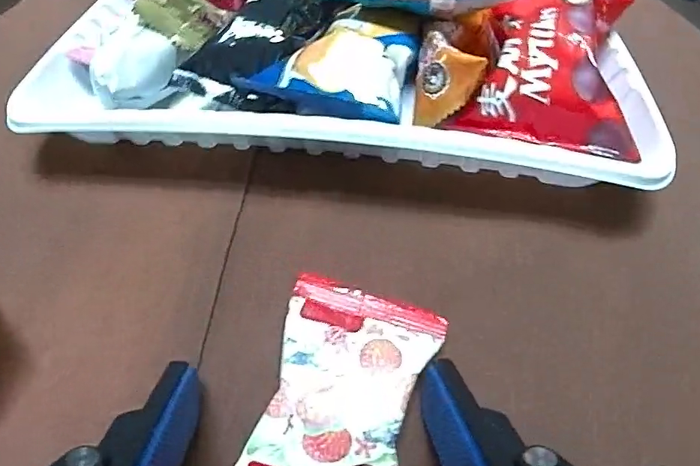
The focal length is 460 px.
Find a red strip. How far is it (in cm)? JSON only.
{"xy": [315, 288], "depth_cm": 13.5}
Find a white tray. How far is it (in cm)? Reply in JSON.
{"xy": [52, 99], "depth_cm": 17.4}
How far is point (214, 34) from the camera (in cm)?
16.8
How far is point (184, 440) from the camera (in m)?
0.098
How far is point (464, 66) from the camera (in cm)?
14.7
